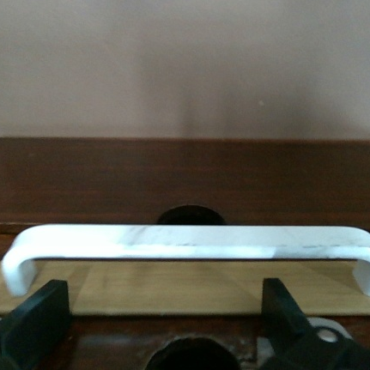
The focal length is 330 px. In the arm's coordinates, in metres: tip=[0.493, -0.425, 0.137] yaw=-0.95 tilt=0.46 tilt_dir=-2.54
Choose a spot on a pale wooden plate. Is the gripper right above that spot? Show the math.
Pale wooden plate: at (190, 288)
Going straight down, the gripper lands at: (172, 148)
Offset right in the picture ≈ 0.014 m
Offset up in the picture ≈ 0.011 m (measured parallel to the ground, though from here the point appears below the landing spot)
Picture right, in the arm's axes = (cos(yaw), sin(yaw)) = (cos(-0.95), sin(-0.95)) = (0.582, -0.813)
Picture up, in the arm's axes = (-sin(yaw), cos(yaw)) = (0.813, 0.582)
Move = offset right · picture right + offset up · picture up = 0.014 · (0.582, -0.813) + 0.011 · (0.813, 0.582) = (0.017, -0.005) m
New position = tip + move = (0.493, -0.425) + (0.017, -0.005) = (0.510, -0.430) m
Distance to move = √(0.017² + (-0.005)²) = 0.018 m
Lined up (within 0.02 m)? 0.018 < 0.02, so yes
